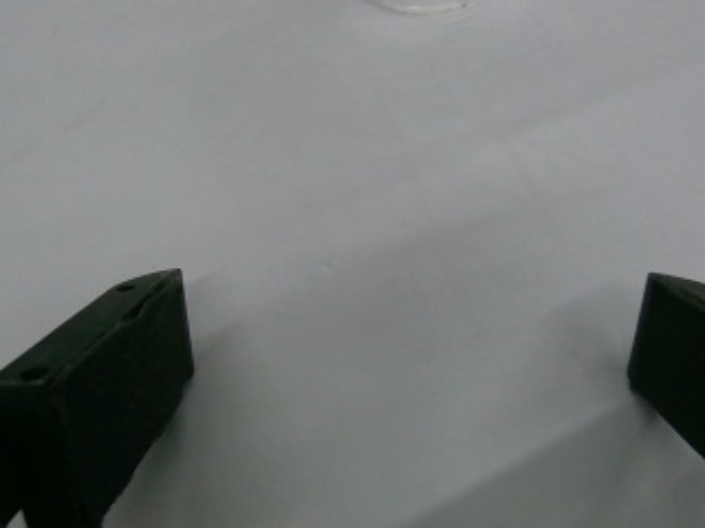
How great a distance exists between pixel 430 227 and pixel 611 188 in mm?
49

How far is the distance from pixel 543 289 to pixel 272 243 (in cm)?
6.6

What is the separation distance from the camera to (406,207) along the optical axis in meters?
0.122

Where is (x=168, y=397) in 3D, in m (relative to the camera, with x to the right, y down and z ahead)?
(-0.032, 0.023, 0.083)

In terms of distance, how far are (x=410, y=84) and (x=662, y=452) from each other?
4.43 inches

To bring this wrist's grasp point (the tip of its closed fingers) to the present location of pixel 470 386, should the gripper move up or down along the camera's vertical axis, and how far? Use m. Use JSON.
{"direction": "down", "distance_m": 0.018}

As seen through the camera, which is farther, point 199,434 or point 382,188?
point 382,188

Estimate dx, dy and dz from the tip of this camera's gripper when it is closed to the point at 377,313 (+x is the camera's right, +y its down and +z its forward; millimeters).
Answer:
(-6, 4, -4)

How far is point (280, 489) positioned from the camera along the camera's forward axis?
0.094 meters

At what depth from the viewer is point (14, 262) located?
11.9 cm

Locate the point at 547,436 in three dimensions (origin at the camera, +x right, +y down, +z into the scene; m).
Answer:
(0.040, 0.035, 0.096)

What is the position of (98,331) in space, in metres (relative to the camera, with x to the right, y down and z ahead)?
(-0.036, 0.009, 0.068)

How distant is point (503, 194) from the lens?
4.85 inches

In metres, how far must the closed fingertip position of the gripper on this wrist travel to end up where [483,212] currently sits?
0.031

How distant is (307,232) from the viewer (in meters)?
0.120

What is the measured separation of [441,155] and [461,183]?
1.1 centimetres

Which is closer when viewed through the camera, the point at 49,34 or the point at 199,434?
the point at 199,434

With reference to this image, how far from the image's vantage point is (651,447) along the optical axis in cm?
9.4

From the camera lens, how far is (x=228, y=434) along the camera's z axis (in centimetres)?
9.9

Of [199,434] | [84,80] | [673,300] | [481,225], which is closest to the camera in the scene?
[673,300]

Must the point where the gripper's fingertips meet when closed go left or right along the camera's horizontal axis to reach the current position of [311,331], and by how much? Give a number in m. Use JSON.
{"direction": "left", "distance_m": 0.021}

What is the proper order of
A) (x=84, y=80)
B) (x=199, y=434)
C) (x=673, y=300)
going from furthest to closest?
(x=84, y=80) → (x=199, y=434) → (x=673, y=300)

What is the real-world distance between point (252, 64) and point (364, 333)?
0.306ft

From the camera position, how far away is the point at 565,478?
92mm

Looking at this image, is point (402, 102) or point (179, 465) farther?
point (402, 102)

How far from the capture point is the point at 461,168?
12.8 centimetres

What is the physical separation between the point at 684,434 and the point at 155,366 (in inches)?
3.44
